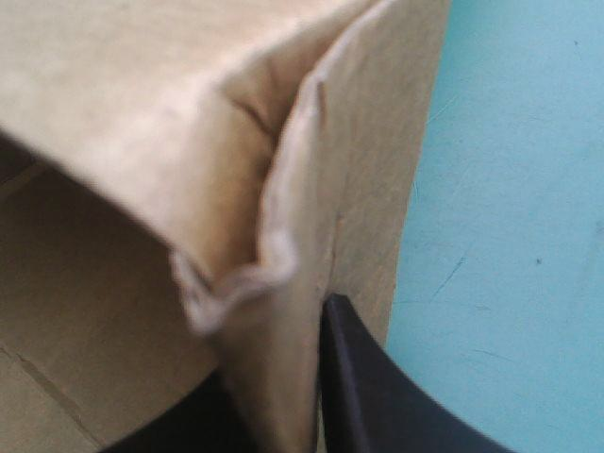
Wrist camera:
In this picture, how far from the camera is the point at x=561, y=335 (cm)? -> 21 centimetres.
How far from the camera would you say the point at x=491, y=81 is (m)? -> 0.30 metres.
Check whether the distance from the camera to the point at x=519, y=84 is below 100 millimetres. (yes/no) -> No.
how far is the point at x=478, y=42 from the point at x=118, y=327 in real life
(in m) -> 0.29 metres.
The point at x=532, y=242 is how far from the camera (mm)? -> 238 millimetres.
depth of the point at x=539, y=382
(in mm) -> 202 millimetres.
